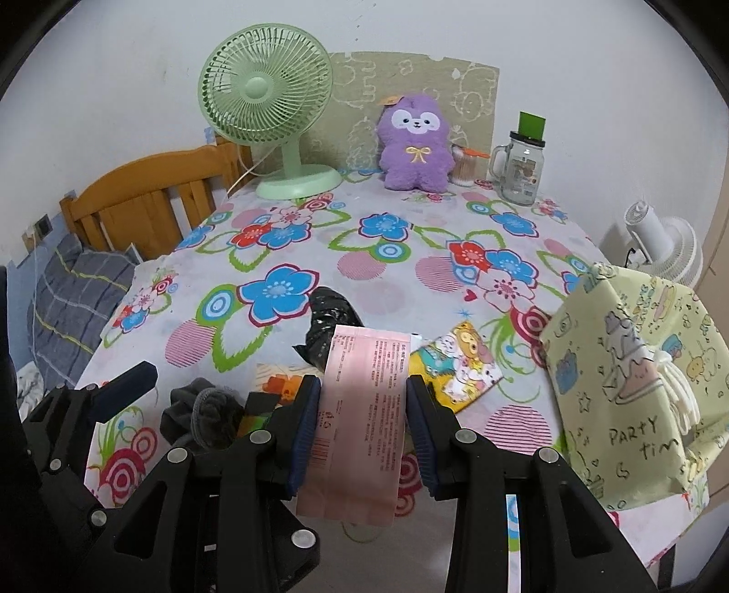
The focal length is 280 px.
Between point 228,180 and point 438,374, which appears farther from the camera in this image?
point 228,180

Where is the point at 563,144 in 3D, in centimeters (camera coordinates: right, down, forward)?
(48.3, -40.2, 45.1)

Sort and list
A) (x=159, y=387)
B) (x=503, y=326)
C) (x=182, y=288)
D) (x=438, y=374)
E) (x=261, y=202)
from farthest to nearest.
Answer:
1. (x=261, y=202)
2. (x=182, y=288)
3. (x=503, y=326)
4. (x=159, y=387)
5. (x=438, y=374)

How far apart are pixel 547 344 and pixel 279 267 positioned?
0.283m

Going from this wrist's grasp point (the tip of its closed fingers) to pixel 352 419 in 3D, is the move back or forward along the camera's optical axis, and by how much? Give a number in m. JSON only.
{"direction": "back", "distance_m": 0.019}

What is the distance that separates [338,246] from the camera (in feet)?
1.098

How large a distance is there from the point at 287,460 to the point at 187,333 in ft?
0.742

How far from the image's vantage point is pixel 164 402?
0.601 ft

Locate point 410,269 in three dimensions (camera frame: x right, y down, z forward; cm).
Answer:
(5.2, -4.6, 29.8)

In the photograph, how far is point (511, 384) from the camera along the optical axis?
0.193 metres

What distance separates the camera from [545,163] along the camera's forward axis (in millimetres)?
499

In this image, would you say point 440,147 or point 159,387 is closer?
point 159,387

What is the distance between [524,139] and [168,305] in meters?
0.603

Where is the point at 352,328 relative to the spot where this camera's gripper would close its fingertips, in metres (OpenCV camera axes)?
(-0.006, -0.029, 0.012)

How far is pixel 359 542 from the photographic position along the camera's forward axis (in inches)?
4.78

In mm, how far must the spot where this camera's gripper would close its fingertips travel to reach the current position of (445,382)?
64

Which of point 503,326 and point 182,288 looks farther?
point 182,288

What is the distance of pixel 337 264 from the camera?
306mm

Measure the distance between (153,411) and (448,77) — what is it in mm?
709

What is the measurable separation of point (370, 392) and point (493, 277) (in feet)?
0.766

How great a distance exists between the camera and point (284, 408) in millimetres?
94

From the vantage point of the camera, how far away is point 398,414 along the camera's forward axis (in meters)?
0.111

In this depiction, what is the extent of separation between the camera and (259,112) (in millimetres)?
315

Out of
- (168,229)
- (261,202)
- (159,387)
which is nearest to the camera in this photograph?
(159,387)

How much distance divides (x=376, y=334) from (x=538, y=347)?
0.173 meters

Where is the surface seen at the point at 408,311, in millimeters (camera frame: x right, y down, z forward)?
(42, -1, 254)

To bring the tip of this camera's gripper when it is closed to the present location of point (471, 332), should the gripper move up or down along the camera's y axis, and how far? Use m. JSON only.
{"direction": "up", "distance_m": 0.023}
